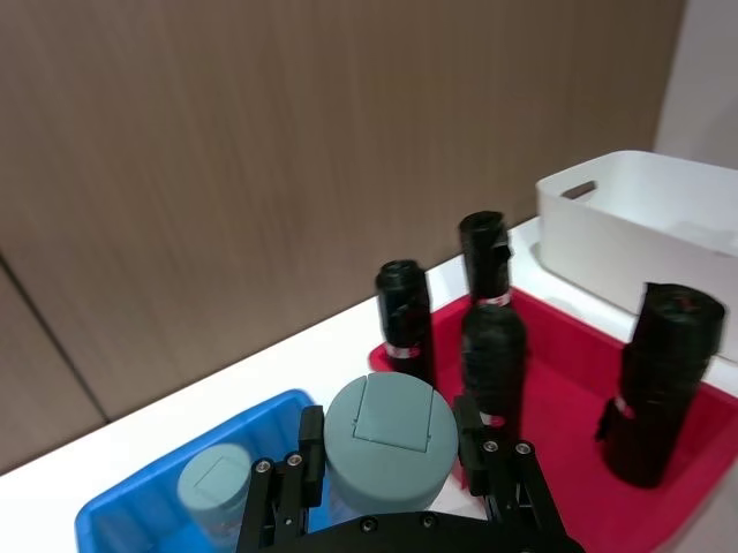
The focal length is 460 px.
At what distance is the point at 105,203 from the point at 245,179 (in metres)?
0.12

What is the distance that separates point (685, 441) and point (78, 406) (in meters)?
0.54

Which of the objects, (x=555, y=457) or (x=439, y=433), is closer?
(x=439, y=433)

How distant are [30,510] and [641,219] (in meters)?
0.78

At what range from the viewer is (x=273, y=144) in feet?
1.48

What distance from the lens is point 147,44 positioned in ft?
1.18

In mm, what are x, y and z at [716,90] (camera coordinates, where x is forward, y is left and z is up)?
(753, -577, 302)

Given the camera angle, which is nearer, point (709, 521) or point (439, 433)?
point (439, 433)

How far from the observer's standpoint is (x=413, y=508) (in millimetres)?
159

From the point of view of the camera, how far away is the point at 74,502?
38.7cm

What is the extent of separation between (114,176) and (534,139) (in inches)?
21.75

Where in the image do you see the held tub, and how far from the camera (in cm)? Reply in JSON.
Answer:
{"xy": [390, 424], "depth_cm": 16.7}

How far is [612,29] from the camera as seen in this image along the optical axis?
67.0cm

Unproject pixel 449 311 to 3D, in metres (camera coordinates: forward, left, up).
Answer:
(0.445, -0.076, -0.040)

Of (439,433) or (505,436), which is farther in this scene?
(505,436)

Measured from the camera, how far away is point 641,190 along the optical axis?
639 millimetres

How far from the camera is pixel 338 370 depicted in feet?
1.62

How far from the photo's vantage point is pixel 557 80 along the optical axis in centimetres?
64.7
